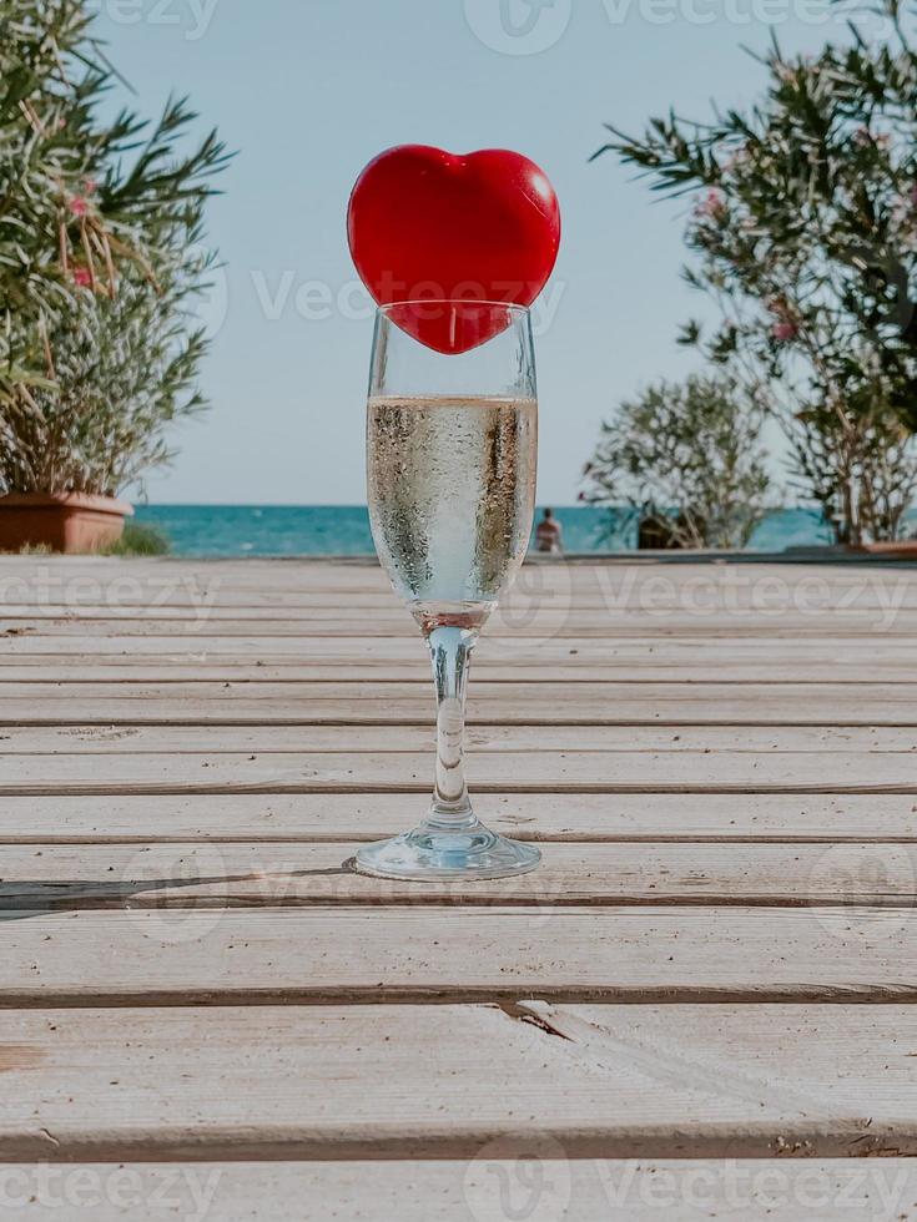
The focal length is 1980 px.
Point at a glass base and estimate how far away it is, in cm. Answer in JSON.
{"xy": [447, 856], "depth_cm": 67.5}
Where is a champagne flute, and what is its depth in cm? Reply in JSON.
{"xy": [452, 535], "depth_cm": 67.4}
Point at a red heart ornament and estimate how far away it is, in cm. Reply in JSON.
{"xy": [452, 240], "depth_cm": 67.3}
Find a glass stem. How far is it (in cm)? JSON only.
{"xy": [452, 726], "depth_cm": 69.5}
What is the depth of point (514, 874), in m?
0.667
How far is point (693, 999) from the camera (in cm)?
56.2
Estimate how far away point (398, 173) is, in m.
0.676
